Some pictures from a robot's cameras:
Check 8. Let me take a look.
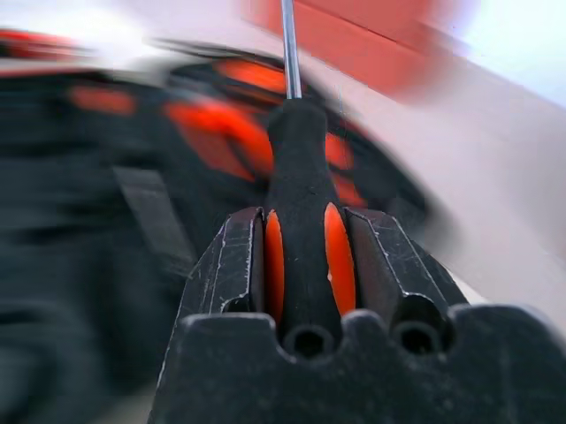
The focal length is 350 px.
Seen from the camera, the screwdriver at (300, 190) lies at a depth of 11 centimetres.
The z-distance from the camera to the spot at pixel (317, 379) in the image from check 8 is 5 centimetres.
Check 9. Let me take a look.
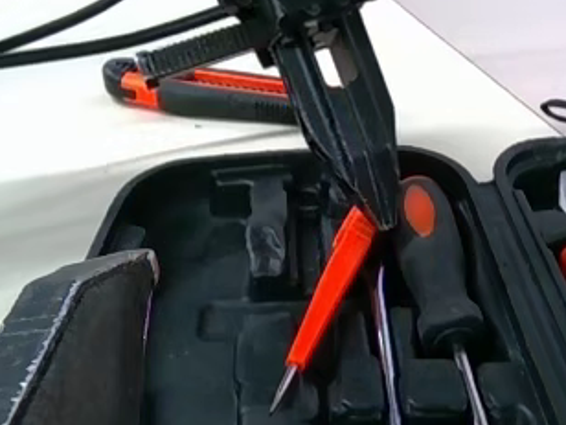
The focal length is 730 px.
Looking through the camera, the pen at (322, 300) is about 22 centimetres away.
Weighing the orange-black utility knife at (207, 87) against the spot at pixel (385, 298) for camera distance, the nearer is the spot at pixel (385, 298).
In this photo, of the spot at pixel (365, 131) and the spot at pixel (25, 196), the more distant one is the spot at pixel (25, 196).
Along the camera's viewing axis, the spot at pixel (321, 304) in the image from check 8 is 8 centimetres out.
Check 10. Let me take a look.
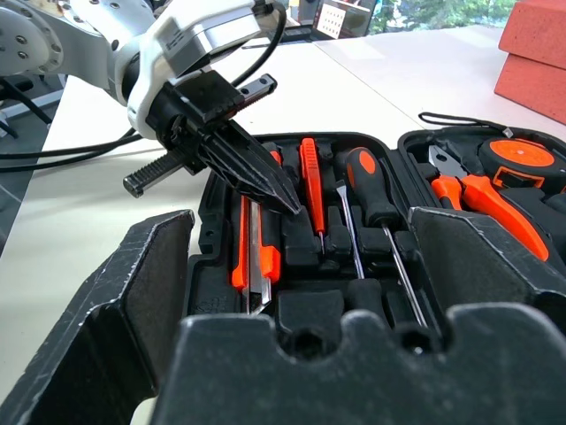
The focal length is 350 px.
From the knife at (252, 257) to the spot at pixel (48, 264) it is 14 centimetres.
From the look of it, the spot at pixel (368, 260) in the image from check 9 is 25 centimetres from the camera.
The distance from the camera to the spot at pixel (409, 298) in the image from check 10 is 19 centimetres.
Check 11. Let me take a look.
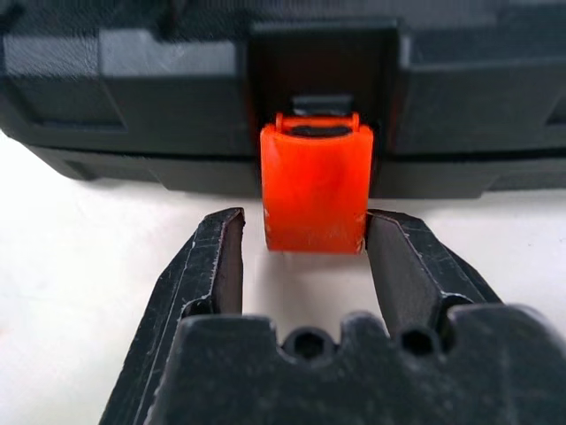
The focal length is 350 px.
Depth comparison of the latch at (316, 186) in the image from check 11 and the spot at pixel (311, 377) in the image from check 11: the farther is the latch at (316, 186) in the image from check 11.
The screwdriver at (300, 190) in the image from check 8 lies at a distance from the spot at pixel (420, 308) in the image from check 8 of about 5 centimetres.
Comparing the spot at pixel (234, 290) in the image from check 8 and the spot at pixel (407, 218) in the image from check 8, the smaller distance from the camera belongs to the spot at pixel (234, 290) in the image from check 8.
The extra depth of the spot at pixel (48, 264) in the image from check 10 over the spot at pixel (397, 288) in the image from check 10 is 3 centimetres.
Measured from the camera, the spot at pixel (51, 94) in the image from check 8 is 25 centimetres away.
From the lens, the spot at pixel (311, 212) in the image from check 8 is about 10 centimetres away.
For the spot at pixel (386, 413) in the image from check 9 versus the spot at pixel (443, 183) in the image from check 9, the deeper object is the spot at pixel (443, 183) in the image from check 9.
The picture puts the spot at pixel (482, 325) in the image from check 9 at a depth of 22 centimetres.
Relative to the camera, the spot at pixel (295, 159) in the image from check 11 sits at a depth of 9 centimetres.
